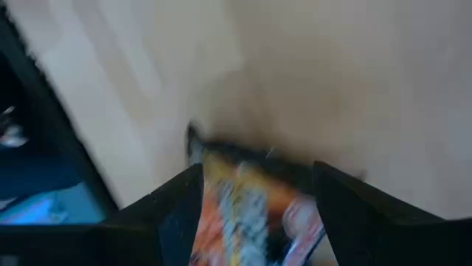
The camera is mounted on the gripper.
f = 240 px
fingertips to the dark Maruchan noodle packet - 5.8 cm
